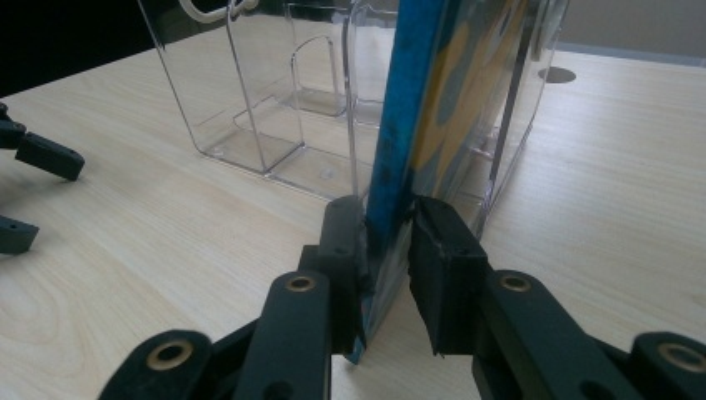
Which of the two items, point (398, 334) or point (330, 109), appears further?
point (330, 109)

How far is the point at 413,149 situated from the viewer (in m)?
0.081

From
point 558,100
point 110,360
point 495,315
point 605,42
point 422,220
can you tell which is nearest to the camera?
point 495,315

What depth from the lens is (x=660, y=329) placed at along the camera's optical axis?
16.7cm

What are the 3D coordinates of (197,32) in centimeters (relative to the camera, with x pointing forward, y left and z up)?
(26.7, 11.5, 12.4)

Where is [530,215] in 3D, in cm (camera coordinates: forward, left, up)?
(22.9, -11.3, -1.0)

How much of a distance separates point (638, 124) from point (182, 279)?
373 millimetres

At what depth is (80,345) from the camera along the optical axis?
0.179 metres

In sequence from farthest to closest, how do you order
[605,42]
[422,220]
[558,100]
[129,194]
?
1. [605,42]
2. [558,100]
3. [129,194]
4. [422,220]

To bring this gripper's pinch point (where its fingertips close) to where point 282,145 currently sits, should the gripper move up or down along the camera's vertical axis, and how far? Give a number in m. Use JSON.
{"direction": "up", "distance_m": 0.052}

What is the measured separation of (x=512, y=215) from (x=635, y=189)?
92mm

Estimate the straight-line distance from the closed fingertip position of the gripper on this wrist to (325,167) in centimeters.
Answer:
17.5

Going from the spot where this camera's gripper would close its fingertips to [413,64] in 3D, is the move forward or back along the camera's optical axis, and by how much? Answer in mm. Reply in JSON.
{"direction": "back", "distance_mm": 42}

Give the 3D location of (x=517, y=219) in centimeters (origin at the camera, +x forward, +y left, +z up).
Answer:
(22.7, -10.3, -1.2)

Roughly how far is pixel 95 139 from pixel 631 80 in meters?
0.540

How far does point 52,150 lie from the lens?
0.276 m

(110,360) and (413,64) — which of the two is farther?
(110,360)

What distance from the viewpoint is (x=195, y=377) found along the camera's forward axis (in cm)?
5.1

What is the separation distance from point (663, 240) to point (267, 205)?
24.4 centimetres

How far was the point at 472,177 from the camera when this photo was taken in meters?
0.259

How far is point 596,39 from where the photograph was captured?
124.3cm

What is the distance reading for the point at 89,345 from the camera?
179 millimetres

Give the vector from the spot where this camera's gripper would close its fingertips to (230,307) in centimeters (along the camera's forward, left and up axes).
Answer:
(7.9, 7.3, -5.0)

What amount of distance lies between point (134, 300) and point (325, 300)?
18.1 centimetres

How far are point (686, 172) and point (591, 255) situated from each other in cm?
12.3

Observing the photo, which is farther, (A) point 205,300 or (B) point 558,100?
(B) point 558,100

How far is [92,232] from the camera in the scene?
244 mm
